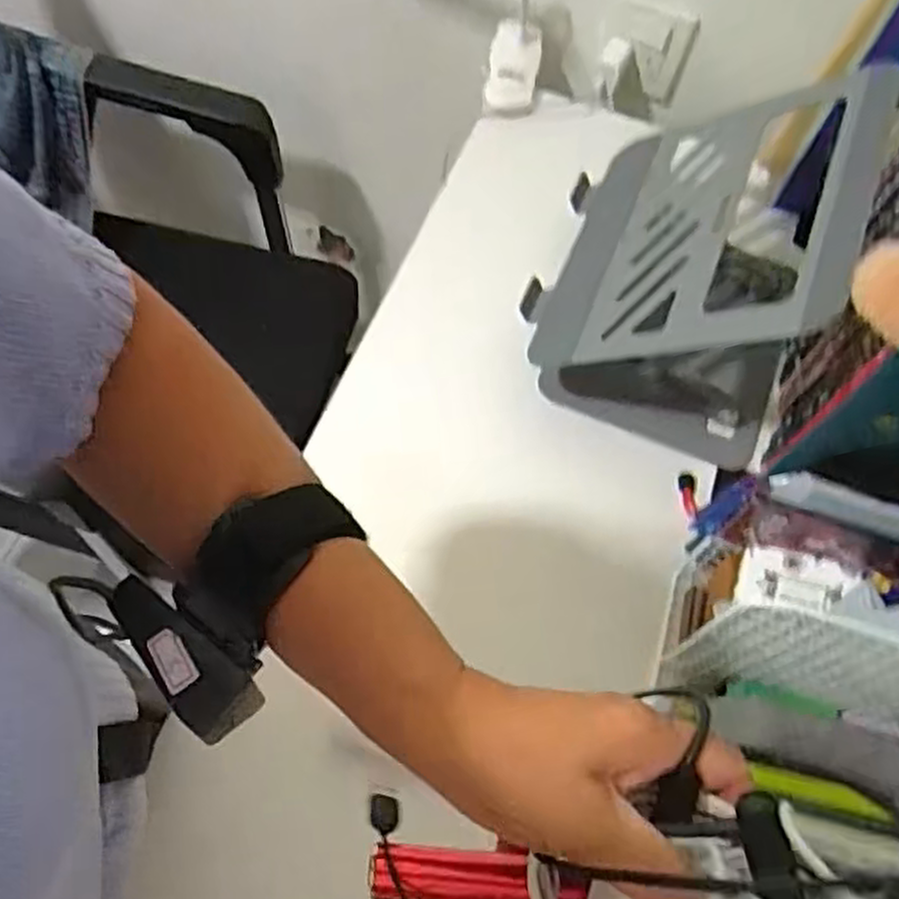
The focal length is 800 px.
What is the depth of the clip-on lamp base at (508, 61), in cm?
81.9
